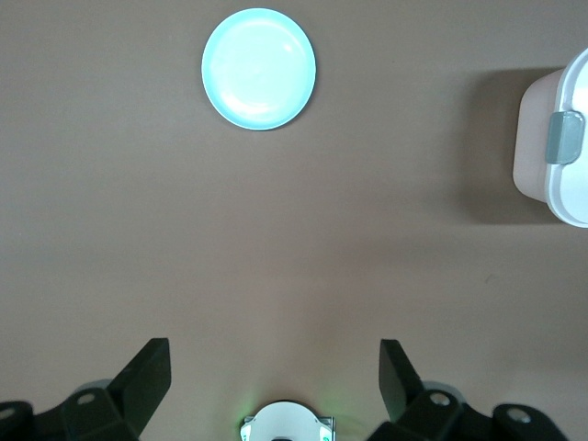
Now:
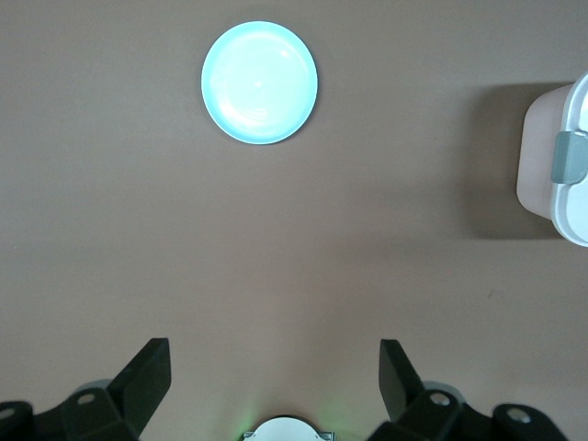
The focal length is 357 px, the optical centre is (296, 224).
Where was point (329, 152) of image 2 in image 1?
[327, 137]
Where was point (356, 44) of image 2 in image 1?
[354, 31]
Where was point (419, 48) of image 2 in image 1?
[416, 34]
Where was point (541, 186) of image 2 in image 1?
[536, 168]
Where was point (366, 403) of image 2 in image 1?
[365, 388]
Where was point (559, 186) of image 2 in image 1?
[553, 167]
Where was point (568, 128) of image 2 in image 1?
[561, 108]
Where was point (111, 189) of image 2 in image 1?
[113, 176]
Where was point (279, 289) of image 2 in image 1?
[279, 274]
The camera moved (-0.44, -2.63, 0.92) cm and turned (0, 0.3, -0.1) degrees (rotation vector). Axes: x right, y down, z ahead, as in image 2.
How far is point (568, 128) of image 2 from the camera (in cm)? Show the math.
Same point in image 1: (561, 108)
Lens distortion: small
Without the rotation = (561, 108) rotated by (0, -0.3, 0.1) degrees = (558, 109)
Parallax in y = 109 - 128 = -19 px
Pixels from centre = 109 - 224 = -115 px
Depth = (focal length · move down - pixels from centre · move ahead) / parallax = (357 · (-2.63) - (-115) · 0.92) / (-19) = (-938.91 - (-105.8)) / (-19) = -833.11 / (-19) = 43.8 cm
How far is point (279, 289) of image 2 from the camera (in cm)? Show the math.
Same point in image 1: (279, 274)
Lens distortion: small
Without the rotation = (279, 274) rotated by (0, -0.3, 0.1) degrees = (277, 274)
Parallax in y = 274 - 289 = -15 px
Pixels from centre = 274 - 224 = 50 px
Depth = (focal length · move down - pixels from centre · move ahead) / parallax = (357 · (-2.63) - 50 · 0.92) / (-15) = (-938.91 - 46) / (-15) = -984.91 / (-15) = 65.7 cm
